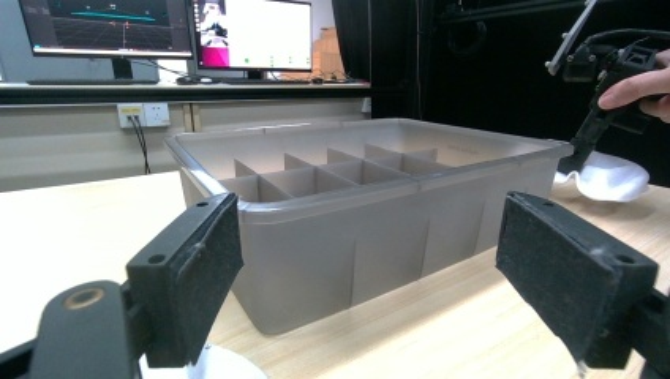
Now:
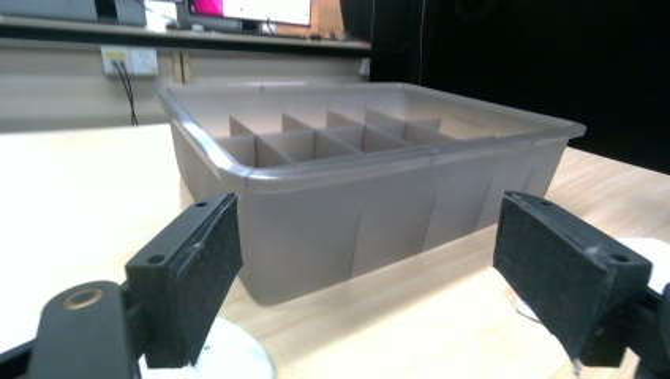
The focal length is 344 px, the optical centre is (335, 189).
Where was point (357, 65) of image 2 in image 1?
[359, 104]
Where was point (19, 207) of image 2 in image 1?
[39, 255]
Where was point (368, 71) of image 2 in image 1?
[370, 109]
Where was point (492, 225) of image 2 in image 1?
[491, 247]
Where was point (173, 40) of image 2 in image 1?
[182, 93]
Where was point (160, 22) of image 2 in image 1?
[171, 78]
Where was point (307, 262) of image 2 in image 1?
[307, 291]
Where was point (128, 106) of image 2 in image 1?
[142, 156]
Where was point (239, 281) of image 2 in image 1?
[243, 313]
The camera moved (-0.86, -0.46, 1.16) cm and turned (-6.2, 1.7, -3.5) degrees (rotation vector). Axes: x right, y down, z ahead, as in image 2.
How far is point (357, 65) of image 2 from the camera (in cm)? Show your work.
In image 1: (359, 104)
Lens distortion: small
Without the rotation = (359, 104) rotated by (6.2, -1.7, 3.5) degrees = (356, 65)
Shift in x = 356 - 357 = -1 px, too small to triangulate
Depth ≈ 147.8 cm
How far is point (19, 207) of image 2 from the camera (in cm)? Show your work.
In image 1: (39, 255)
Lens distortion: small
Without the rotation = (39, 255) rotated by (6.2, -1.7, 3.5) degrees = (22, 200)
Shift in y = 200 - 207 = -7 px, too small to triangulate
Depth ≈ 25.0 cm
